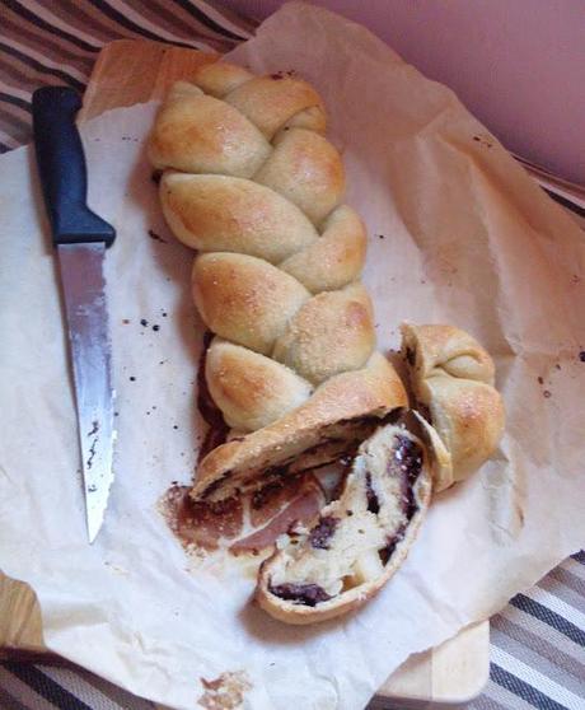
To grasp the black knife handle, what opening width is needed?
around 28 mm
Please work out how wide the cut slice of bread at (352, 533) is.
around 50 mm
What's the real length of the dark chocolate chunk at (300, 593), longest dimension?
around 32 mm
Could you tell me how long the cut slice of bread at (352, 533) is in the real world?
around 120 mm
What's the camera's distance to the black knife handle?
around 818 mm
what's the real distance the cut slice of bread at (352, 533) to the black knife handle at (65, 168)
around 289 mm
